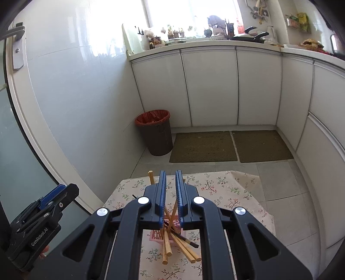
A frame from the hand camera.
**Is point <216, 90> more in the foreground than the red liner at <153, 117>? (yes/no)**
Yes.

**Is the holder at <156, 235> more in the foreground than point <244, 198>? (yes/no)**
Yes.

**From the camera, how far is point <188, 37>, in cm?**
112.2 centimetres.

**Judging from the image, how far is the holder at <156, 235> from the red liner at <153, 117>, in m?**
0.920 metres.

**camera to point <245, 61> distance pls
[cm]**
70.7 centimetres.

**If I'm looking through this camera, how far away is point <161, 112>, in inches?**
41.0 inches.

